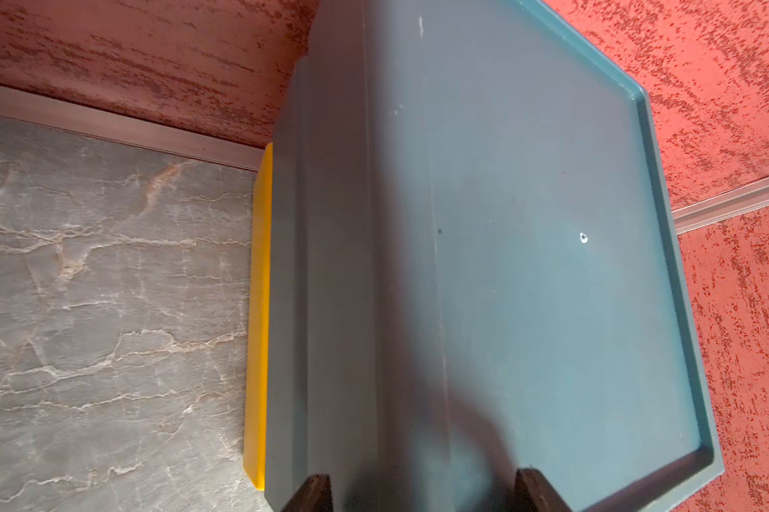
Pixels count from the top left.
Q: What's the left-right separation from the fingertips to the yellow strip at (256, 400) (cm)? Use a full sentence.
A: The left/right displacement of the yellow strip at (256, 400) relative to the tool tip is 10.5 centimeters left.
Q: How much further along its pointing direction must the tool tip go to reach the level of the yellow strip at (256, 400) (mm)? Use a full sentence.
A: To be level with the yellow strip at (256, 400), the gripper must still advance 102 millimeters.
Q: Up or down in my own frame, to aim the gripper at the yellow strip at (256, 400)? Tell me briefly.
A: Move down.
